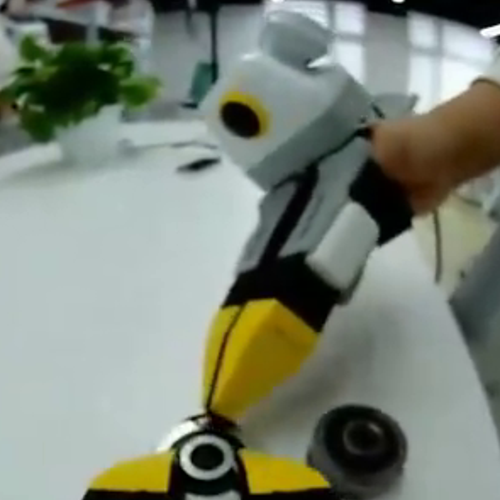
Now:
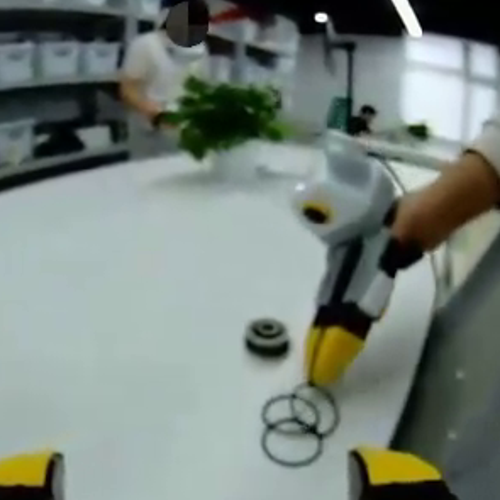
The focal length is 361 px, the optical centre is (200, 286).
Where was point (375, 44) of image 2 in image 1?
[236, 12]
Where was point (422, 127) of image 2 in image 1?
hidden
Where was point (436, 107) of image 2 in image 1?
hidden
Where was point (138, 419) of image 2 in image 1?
out of view
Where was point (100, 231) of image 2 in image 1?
out of view
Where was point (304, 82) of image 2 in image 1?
[161, 58]
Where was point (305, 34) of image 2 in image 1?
[161, 12]
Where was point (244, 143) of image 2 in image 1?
[100, 111]
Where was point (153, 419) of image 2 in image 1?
out of view
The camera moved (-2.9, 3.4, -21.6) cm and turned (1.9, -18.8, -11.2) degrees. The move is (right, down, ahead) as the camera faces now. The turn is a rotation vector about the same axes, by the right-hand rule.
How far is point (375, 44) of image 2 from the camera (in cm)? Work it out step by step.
Same point in image 1: (236, 12)
Lens distortion: too large to triangulate
Estimated depth: about 396.6 cm
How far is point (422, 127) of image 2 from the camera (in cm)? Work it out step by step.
Same point in image 1: hidden, so can't triangulate
Estimated depth: about 340.2 cm
